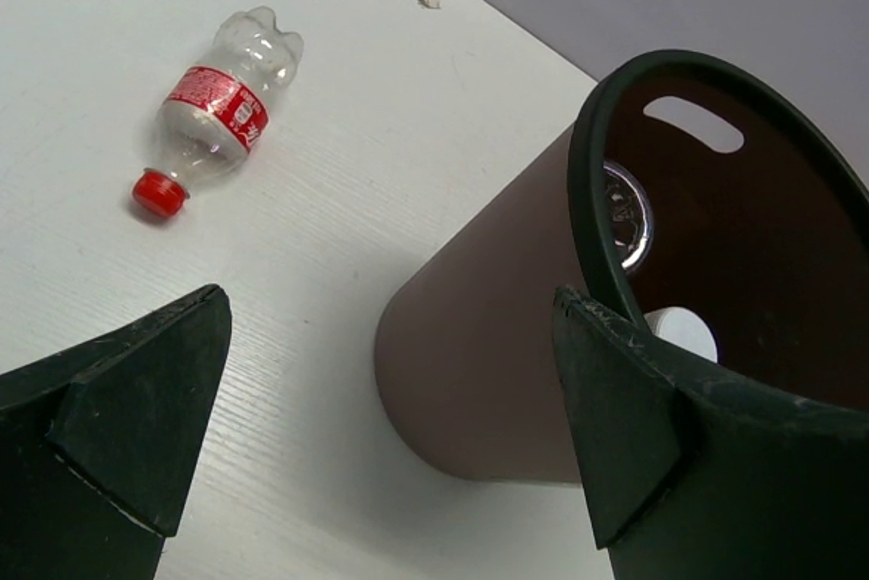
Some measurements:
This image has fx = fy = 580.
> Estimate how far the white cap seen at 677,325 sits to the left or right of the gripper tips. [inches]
4.1in right
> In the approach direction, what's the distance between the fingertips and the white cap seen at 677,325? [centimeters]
around 2.9cm
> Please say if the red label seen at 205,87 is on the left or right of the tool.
left
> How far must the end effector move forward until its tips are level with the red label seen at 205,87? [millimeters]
around 223mm
